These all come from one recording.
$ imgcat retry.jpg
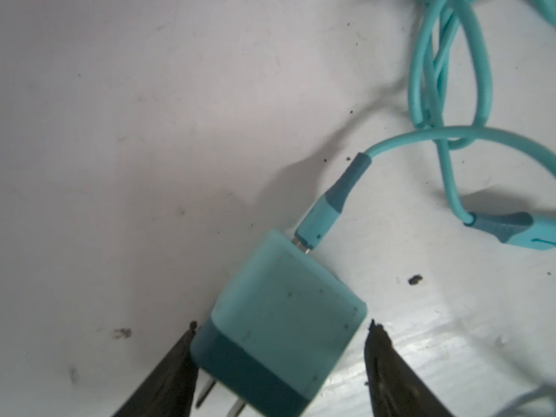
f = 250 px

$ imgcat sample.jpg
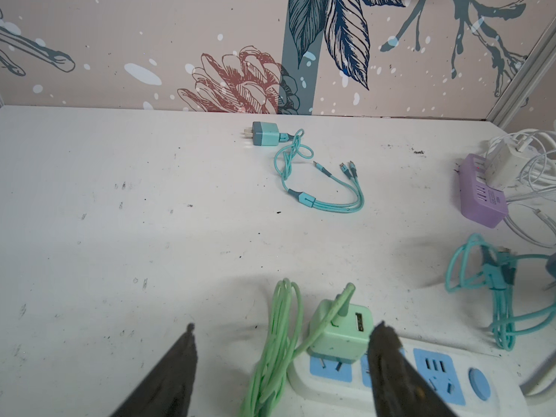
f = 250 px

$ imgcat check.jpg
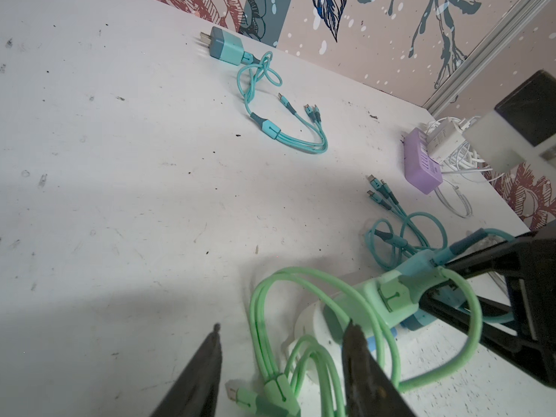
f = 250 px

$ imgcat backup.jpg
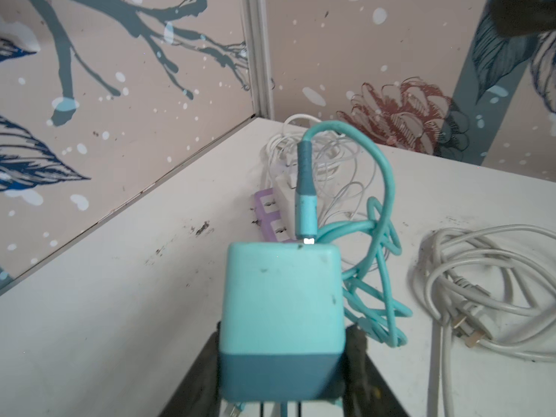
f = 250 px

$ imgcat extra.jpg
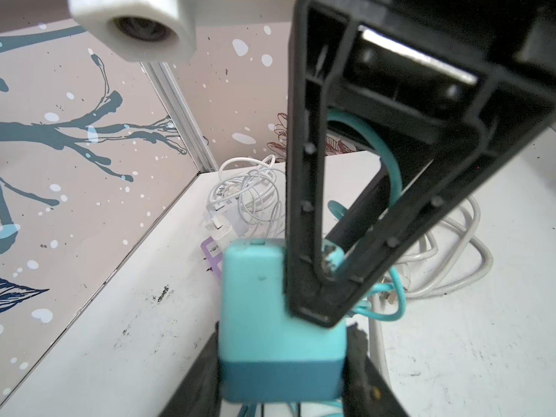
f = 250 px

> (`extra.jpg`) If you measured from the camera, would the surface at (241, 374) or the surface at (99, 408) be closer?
the surface at (241, 374)
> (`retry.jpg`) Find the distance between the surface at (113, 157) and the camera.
9.9 centimeters
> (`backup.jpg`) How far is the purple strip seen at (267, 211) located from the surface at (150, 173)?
27.5 centimeters
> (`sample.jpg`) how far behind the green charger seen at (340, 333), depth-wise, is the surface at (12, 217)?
11.5 centimeters
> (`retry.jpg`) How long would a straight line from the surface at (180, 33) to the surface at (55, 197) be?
7.8 centimeters
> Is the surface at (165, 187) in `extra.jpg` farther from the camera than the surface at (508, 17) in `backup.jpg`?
yes
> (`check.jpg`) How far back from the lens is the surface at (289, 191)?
27.9 centimeters
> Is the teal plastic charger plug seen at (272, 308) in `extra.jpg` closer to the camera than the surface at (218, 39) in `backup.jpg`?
yes
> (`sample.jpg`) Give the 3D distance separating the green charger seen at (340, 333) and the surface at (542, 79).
86.7 centimeters
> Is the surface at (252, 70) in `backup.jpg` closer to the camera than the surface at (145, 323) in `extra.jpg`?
no
